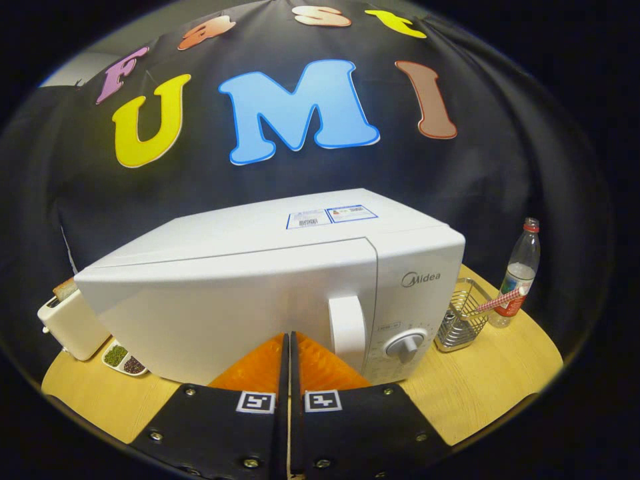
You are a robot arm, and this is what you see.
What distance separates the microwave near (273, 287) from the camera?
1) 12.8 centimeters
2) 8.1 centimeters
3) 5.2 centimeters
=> 1
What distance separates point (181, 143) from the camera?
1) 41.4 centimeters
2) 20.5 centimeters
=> 1
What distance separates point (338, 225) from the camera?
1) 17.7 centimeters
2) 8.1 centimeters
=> 1
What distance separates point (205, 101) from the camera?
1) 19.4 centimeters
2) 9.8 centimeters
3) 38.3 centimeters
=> 3
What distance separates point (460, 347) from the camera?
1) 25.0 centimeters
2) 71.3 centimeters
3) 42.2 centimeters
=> 1
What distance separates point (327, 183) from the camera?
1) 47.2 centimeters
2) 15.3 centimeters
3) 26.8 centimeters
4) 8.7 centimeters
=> 1
